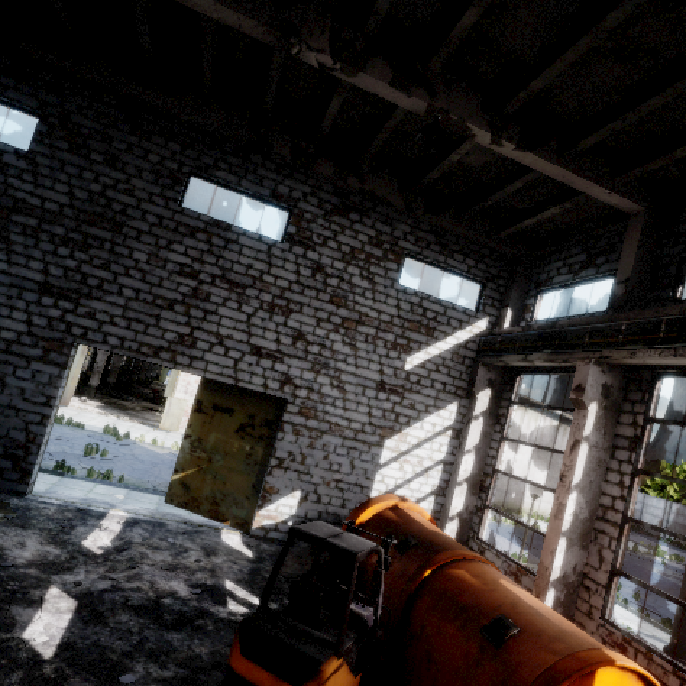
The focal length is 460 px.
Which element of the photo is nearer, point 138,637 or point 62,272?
point 138,637

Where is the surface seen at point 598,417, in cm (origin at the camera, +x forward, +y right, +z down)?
(990, 550, 162)

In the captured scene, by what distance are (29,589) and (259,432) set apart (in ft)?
21.4

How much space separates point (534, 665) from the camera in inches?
202

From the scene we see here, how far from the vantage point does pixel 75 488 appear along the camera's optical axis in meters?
13.8

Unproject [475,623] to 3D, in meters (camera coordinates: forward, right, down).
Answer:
(6.13, 1.81, 3.83)

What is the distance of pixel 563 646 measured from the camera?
527 cm

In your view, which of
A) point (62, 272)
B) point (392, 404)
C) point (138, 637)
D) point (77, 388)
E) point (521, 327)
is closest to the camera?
point (138, 637)

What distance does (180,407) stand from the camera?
28.6 m

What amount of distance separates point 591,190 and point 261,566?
11411 mm

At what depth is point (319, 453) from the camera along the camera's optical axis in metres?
13.0

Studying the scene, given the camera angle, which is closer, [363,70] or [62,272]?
[363,70]

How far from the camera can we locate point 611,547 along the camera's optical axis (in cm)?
920

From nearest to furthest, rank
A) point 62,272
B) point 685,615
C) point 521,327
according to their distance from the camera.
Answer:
point 685,615
point 62,272
point 521,327

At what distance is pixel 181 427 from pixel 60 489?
16554 mm

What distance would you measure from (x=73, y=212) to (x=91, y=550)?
26.2 feet

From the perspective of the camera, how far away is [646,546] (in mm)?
34786

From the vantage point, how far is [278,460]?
12.6 metres

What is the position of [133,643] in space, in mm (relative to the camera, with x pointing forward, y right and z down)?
(6482, -3024, 4353)

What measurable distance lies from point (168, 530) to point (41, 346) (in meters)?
5.45

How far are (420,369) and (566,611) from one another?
6995 mm

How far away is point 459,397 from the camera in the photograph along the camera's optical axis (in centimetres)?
1425

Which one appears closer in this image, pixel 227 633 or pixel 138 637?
pixel 138 637
